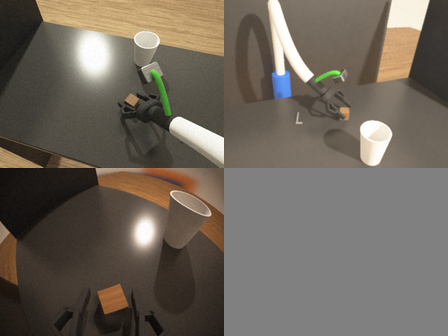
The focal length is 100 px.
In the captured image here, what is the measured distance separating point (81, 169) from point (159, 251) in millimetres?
531

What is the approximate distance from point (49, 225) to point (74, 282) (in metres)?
0.266

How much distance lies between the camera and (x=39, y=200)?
336 mm

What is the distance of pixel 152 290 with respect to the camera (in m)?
0.154

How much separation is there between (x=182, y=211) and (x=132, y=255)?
12.9cm

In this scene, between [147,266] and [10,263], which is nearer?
[147,266]

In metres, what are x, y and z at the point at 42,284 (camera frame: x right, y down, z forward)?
(-0.164, 0.072, 0.183)

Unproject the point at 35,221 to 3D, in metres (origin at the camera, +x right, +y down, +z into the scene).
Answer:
(-0.379, -0.162, 0.371)

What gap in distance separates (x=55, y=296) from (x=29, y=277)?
115mm

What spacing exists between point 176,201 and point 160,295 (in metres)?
0.163

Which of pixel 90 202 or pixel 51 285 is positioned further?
pixel 90 202

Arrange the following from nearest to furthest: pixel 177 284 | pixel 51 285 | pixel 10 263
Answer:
pixel 177 284 < pixel 51 285 < pixel 10 263

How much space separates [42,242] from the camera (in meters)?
0.264

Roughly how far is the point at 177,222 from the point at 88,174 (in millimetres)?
519

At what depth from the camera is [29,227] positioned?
35.1 cm

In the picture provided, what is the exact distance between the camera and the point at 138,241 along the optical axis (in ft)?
0.716

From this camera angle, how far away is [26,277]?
19.9 centimetres

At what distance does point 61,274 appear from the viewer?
0.193 m

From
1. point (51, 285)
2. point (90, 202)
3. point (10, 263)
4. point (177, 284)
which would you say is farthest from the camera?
point (10, 263)

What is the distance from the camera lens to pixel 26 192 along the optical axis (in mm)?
263

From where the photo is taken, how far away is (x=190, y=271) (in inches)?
6.36

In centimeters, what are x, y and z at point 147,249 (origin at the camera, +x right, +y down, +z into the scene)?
(7.7, -0.5, 20.3)
